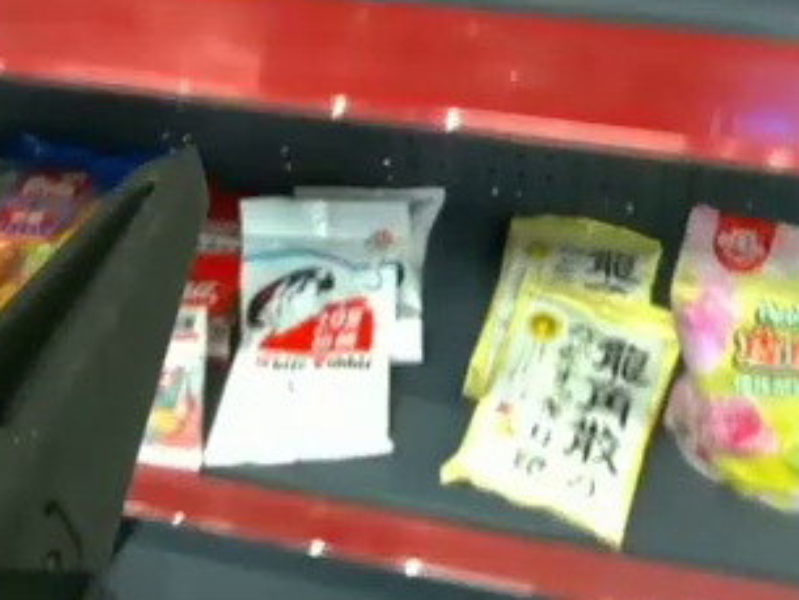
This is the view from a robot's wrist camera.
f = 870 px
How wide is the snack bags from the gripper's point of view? Probably around 12.4 centimeters.
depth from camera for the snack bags 66.0 centimeters.
